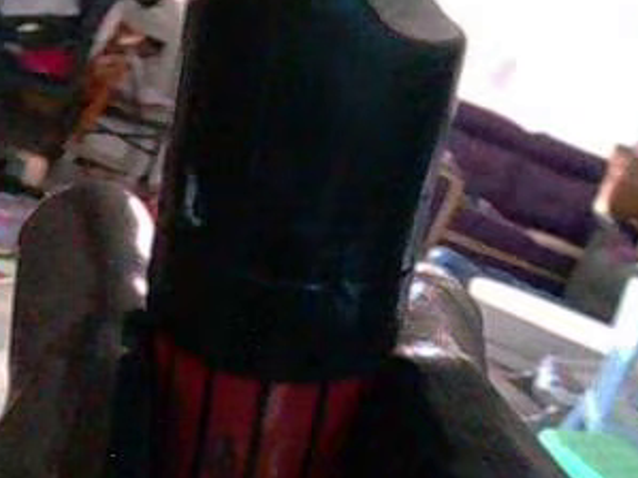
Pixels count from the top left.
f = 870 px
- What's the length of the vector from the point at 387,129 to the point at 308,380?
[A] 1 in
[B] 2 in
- A
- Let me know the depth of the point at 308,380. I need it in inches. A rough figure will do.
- 3 in
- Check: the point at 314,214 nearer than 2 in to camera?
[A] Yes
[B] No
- B
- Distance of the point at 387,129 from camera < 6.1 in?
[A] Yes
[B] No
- A
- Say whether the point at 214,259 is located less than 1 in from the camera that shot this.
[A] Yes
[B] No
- B
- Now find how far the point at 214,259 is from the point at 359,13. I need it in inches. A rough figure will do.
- 1 in
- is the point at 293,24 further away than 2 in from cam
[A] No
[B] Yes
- B
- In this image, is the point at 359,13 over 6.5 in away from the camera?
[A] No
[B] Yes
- A
